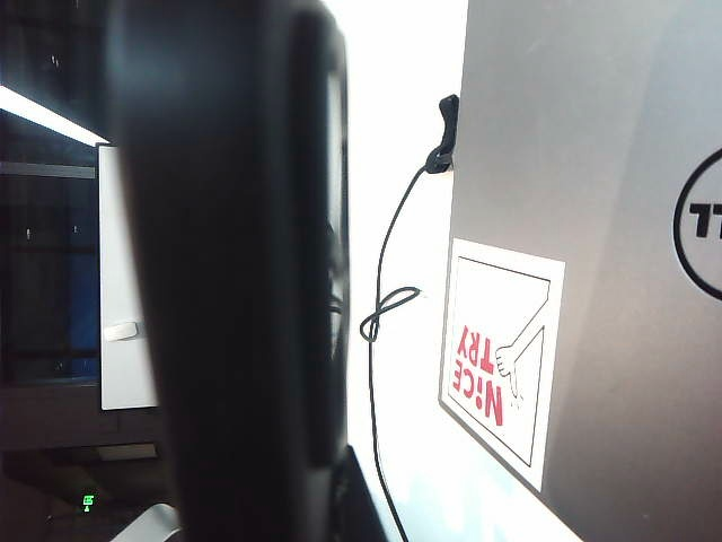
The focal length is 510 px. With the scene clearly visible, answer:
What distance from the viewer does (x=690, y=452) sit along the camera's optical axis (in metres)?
0.139

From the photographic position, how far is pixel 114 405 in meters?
2.249

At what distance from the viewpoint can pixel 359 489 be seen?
0.085m

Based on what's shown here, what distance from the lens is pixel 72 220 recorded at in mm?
4642

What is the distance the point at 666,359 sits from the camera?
14.7cm

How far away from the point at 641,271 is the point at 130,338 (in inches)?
94.12

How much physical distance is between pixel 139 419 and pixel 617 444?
3.062 m

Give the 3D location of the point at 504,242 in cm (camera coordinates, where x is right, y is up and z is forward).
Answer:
(6.0, 1.2, 22.6)

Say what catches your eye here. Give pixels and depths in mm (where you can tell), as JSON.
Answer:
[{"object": "red-lettered sticker", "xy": [496, 363], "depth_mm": 232}, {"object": "black plug", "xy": [447, 125], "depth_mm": 321}, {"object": "closed silver Dell laptop", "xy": [598, 202], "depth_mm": 173}, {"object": "phone", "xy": [226, 272]}]

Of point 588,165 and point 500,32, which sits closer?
point 588,165

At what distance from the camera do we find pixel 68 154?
4076 millimetres

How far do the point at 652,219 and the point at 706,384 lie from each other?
48 millimetres

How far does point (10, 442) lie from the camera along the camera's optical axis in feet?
8.835

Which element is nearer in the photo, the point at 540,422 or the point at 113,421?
the point at 540,422

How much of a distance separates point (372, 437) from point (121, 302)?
2.064m

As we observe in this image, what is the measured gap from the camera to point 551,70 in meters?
0.197

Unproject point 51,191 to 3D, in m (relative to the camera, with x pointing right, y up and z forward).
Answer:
(-2.822, 0.694, 4.601)

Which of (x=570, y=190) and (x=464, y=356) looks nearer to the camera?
(x=570, y=190)
